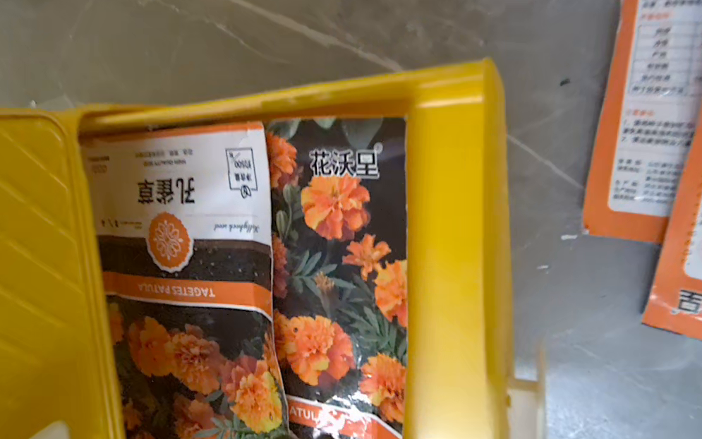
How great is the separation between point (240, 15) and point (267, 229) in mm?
148

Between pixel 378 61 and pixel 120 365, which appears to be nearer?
pixel 120 365

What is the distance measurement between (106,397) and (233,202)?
76mm

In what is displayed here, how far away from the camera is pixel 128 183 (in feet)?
0.633

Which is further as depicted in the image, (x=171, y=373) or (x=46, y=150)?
(x=171, y=373)

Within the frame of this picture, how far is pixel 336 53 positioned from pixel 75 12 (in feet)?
0.671

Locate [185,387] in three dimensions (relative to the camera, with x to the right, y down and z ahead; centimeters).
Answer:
(-7.4, 6.9, 20.8)

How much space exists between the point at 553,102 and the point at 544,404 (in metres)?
0.131

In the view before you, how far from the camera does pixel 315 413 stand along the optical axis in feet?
0.632

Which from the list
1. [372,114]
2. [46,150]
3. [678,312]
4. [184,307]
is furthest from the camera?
[678,312]

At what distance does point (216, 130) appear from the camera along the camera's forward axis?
0.174 metres

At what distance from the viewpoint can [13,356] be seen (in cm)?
11.1

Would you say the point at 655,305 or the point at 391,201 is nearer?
the point at 391,201

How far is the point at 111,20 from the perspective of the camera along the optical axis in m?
0.300

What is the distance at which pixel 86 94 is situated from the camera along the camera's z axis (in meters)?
0.320

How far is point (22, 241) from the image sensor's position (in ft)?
0.371

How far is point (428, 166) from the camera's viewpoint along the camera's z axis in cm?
15.5

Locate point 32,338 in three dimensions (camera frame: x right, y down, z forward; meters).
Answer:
(-0.083, 0.029, 0.116)

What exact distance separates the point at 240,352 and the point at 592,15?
19.7 cm

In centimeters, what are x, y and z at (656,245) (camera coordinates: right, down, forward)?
(12.7, 0.9, 22.2)

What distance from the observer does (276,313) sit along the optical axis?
0.190m

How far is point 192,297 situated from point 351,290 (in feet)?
0.228

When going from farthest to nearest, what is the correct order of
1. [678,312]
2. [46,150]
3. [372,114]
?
[678,312] > [372,114] > [46,150]
